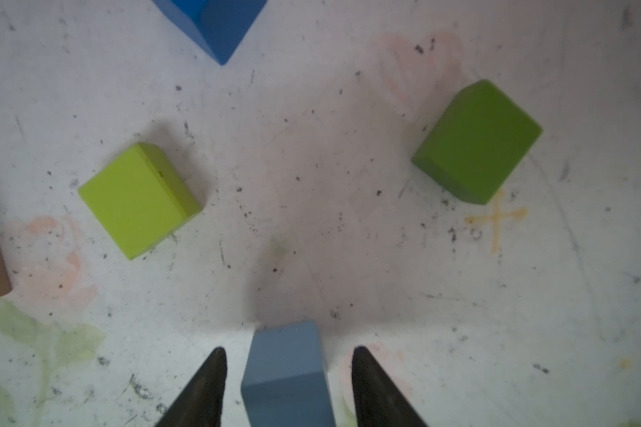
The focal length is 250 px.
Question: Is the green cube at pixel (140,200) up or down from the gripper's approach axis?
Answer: up

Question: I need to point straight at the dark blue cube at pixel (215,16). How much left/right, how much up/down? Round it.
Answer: 1 inch to the left / 4 inches up

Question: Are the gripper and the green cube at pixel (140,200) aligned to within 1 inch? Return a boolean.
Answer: false

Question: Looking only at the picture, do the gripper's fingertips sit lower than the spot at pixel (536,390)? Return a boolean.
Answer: false

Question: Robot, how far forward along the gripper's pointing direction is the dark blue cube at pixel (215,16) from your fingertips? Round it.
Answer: 1 inch

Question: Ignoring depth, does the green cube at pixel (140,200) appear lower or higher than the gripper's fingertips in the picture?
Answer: higher

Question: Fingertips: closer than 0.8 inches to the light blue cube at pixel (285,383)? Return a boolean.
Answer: true

